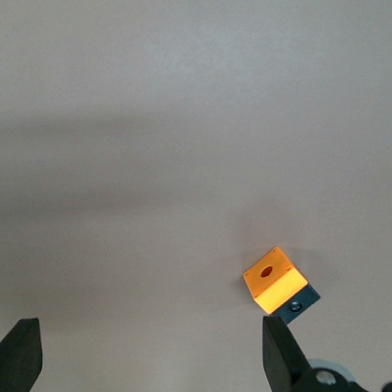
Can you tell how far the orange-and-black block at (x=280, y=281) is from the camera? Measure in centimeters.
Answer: 53.0 centimeters.
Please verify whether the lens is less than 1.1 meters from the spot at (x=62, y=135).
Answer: Yes.
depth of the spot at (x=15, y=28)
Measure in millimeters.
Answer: Around 466 millimeters.
